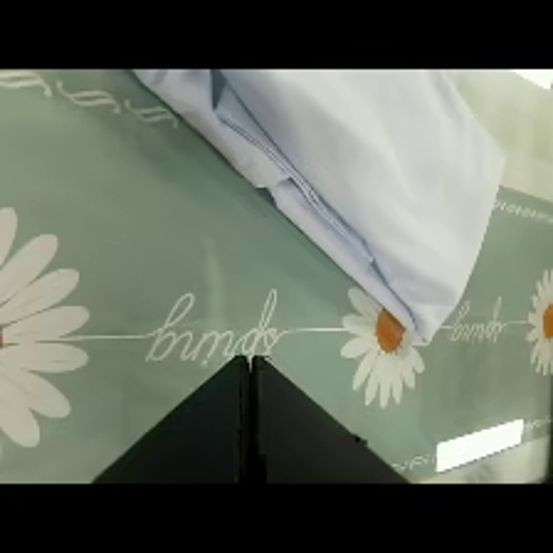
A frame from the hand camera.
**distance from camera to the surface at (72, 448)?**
Approximately 11.2 inches

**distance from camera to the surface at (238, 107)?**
Approximately 13.6 inches

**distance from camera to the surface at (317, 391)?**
Approximately 15.9 inches

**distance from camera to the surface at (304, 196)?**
Approximately 15.2 inches

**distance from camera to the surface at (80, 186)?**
Approximately 11.1 inches

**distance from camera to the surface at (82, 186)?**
Approximately 11.1 inches

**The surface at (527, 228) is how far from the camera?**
Approximately 24.8 inches

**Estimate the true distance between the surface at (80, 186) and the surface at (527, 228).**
Approximately 20.0 inches

